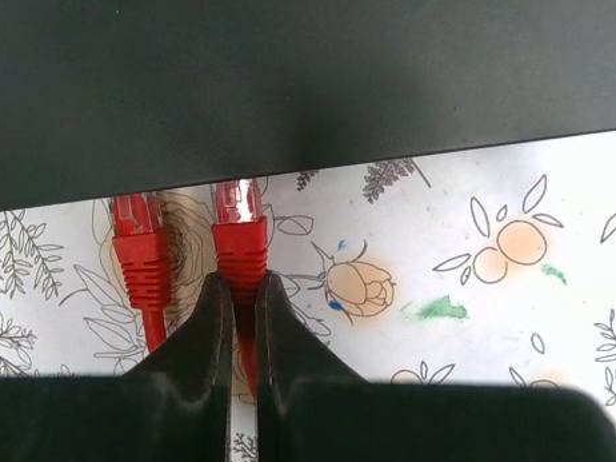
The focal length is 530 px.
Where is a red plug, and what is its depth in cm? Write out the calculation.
Pixel: (140, 239)
Edges: (123, 274), (168, 270)
Apparent span = √((168 - 123)² + (274 - 270)²) = 45 px
True span ≈ 1.3 cm
Distance = focal length · true span / apparent span = 530 · 1.3 / 45 = 15.3 cm
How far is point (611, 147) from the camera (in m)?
0.128
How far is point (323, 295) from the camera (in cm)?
15.0
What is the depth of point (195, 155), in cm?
12.3
